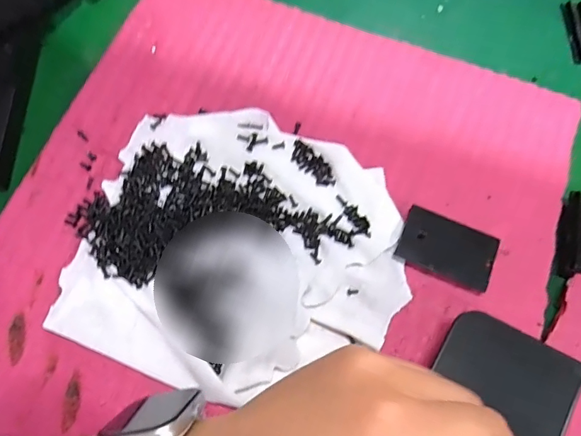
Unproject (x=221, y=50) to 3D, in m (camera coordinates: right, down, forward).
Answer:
(-0.049, -0.115, 0.331)

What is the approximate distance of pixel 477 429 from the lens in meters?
0.159

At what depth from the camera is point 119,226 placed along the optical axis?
26.2cm

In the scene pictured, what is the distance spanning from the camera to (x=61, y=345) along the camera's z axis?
0.239 metres

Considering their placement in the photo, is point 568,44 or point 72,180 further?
point 568,44

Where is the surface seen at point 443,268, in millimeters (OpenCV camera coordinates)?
(88, 31, 278)

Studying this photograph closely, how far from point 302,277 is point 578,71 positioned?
26.5 centimetres

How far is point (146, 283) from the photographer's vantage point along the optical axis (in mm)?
254

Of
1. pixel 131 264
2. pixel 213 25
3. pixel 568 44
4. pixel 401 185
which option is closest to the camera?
pixel 131 264

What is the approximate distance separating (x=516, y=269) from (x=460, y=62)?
150mm

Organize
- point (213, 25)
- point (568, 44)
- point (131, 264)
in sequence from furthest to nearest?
point (568, 44) → point (213, 25) → point (131, 264)

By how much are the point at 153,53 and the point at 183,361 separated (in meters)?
0.211

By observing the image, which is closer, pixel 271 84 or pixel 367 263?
pixel 367 263

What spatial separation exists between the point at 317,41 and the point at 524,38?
0.518 ft

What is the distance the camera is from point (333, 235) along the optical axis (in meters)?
0.280

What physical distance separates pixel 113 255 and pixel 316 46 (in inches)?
7.91

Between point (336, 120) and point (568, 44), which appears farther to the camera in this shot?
point (568, 44)

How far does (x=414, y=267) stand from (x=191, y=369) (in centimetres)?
14.2

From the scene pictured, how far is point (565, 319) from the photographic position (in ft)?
0.915

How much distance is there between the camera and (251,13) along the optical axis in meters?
0.345

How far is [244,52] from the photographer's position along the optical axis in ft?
1.087

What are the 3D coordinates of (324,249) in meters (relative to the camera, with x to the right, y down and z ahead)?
(0.019, 0.019, 0.277)

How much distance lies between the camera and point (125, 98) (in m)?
0.304
